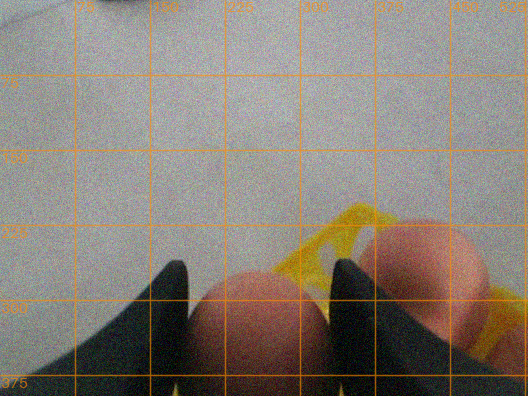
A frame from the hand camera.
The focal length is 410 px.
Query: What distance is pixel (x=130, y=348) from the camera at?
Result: ~74 mm
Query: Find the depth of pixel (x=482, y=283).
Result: ~124 mm
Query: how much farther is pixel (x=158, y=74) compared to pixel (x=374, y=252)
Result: ~247 mm
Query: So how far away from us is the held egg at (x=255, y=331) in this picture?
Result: ~88 mm
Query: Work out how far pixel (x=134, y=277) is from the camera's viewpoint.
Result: ~228 mm
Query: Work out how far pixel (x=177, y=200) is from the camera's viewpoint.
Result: ~263 mm
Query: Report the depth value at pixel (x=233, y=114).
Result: ~316 mm
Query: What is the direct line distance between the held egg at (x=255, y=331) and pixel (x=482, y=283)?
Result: ~77 mm
